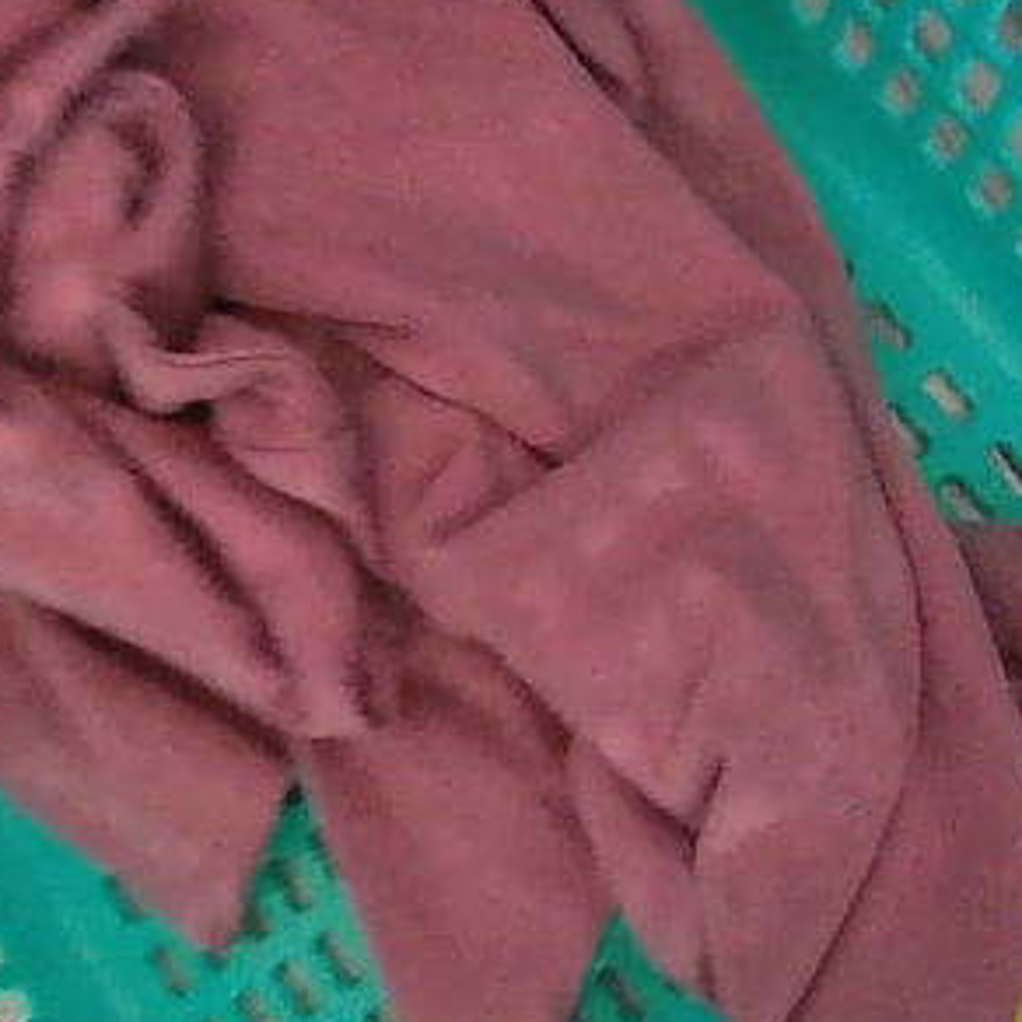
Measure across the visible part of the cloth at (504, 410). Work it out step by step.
True size ~ 16.0 cm
Edges: (105, 862), (762, 121)
Apparent size = sqrt((762 - 105)**2 + (862 - 121)**2) = 990 px
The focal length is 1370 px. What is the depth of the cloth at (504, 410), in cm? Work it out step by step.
Depth = focal length * true size / apparent size = 1370 * 16.0 / 990 = 22.1 cm
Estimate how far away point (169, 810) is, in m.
0.224
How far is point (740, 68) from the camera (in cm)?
23.0
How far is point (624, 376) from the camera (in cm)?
19.3
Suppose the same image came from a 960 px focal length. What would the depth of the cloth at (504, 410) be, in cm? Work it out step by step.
Depth = focal length * true size / apparent size = 960 * 16.0 / 990 = 15.5 cm
